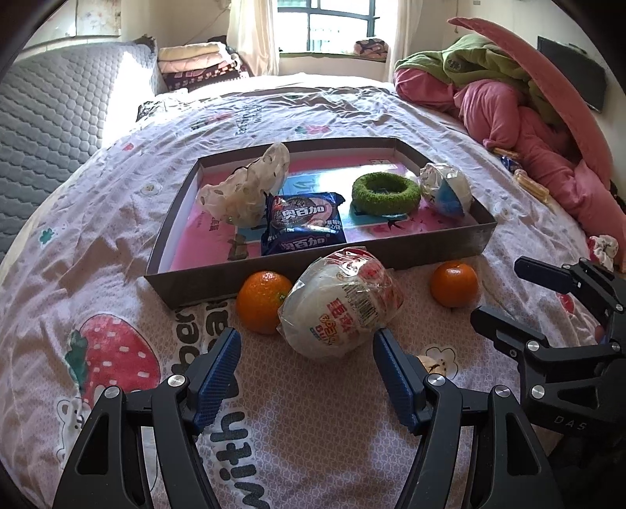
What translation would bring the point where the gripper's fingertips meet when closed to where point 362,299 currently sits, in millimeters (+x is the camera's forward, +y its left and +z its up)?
(-16, -26, 20)

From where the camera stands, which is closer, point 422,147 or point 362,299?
point 362,299

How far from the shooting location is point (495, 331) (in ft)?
0.35

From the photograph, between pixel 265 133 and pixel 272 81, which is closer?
pixel 265 133

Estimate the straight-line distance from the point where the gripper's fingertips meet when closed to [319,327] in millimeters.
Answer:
19

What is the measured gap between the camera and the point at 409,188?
8.99 inches

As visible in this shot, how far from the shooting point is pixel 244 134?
413 mm

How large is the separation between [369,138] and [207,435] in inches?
15.49

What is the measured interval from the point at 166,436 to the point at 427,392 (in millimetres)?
85

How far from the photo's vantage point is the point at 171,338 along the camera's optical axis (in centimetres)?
14.3

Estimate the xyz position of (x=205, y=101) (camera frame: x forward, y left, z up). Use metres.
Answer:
(0.669, 0.381, 0.609)

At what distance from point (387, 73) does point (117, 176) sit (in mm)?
3098

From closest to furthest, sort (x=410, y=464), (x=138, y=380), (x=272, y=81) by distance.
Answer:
(x=410, y=464)
(x=138, y=380)
(x=272, y=81)

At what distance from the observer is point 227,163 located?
12.08 inches

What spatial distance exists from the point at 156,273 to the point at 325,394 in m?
0.15

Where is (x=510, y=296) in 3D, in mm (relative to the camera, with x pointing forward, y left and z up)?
(160, -180, -25)

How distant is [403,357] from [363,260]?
0.185 feet

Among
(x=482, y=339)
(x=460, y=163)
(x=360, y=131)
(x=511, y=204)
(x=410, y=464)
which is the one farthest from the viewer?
(x=360, y=131)

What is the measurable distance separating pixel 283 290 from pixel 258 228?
9.8cm

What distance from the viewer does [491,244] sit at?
0.20 metres

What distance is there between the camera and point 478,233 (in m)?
0.18

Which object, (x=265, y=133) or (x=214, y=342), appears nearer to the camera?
(x=214, y=342)

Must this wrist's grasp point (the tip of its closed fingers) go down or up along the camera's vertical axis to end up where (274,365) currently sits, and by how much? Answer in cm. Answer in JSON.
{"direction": "down", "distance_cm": 2.6}

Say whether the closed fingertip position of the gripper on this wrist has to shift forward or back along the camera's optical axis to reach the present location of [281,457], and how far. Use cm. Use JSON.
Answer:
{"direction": "back", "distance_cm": 2.7}

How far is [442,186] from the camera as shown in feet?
0.64

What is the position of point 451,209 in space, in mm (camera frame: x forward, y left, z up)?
(197, -135, 56)

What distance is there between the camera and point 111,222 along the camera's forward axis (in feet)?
0.73
